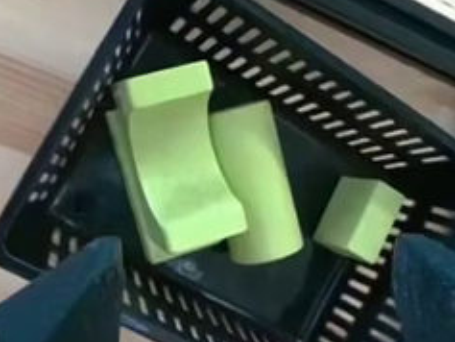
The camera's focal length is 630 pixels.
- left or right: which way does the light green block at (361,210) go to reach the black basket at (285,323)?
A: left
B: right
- A
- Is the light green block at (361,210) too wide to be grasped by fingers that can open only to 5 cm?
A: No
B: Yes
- A
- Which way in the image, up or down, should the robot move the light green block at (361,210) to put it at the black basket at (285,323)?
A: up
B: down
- B
